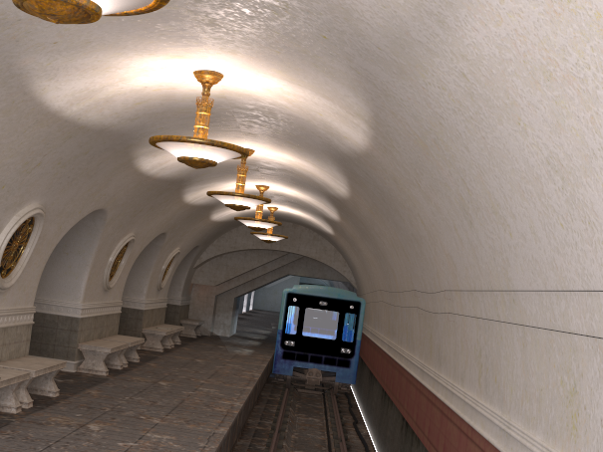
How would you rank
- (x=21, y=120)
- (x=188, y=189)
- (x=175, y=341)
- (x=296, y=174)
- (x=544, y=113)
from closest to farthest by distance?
(x=544, y=113) → (x=21, y=120) → (x=296, y=174) → (x=188, y=189) → (x=175, y=341)

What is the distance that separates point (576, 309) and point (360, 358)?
2186cm

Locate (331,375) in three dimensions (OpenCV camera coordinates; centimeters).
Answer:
(80, 404, 2380)

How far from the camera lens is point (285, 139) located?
470 inches

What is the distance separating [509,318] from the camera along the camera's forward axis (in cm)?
661

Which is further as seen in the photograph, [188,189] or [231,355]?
[231,355]

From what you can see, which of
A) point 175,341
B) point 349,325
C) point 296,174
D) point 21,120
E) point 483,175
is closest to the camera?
point 483,175

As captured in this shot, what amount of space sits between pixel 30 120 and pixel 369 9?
4.73m

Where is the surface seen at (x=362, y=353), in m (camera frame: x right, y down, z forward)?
(1.66, 3.52, 24.35)

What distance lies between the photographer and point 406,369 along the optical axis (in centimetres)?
1338

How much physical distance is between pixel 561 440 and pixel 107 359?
12561 millimetres

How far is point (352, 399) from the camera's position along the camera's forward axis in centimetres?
2556

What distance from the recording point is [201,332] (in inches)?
1158

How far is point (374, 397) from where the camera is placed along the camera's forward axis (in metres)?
19.9

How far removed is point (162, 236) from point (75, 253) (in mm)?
5264

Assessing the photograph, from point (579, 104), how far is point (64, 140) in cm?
735

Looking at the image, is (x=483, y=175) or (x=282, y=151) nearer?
(x=483, y=175)

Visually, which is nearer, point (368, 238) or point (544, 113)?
point (544, 113)

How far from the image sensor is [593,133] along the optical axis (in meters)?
3.83

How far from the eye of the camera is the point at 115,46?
7742mm

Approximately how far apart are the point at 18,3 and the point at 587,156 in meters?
2.60

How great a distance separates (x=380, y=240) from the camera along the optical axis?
1444 centimetres

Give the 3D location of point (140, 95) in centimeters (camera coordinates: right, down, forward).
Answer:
(-176, -143, 959)
